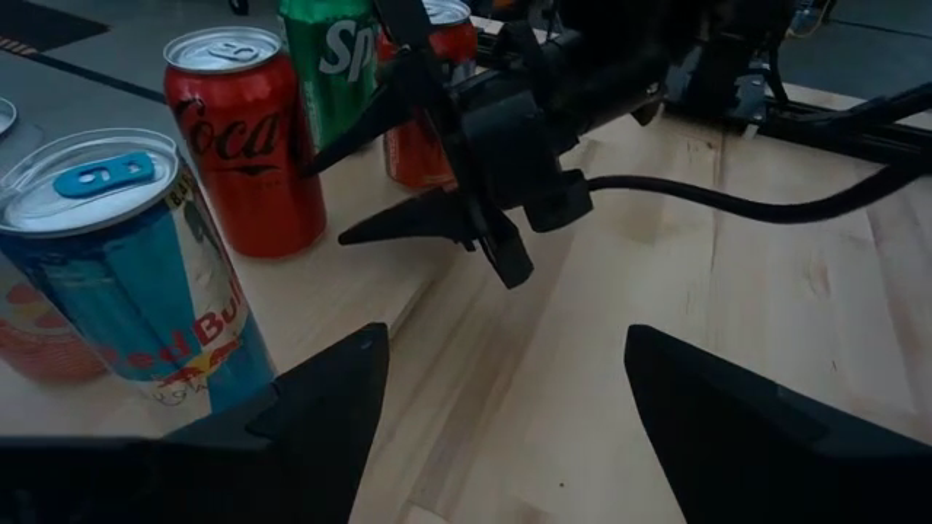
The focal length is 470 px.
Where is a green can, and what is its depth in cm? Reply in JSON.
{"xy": [328, 26], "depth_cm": 31.2}
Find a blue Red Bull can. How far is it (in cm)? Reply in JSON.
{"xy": [111, 242], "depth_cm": 12.9}
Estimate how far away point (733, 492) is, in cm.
7.1
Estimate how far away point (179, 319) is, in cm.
15.4
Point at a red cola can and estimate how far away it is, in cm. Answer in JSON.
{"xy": [230, 79], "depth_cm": 22.7}
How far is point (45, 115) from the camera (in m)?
2.149
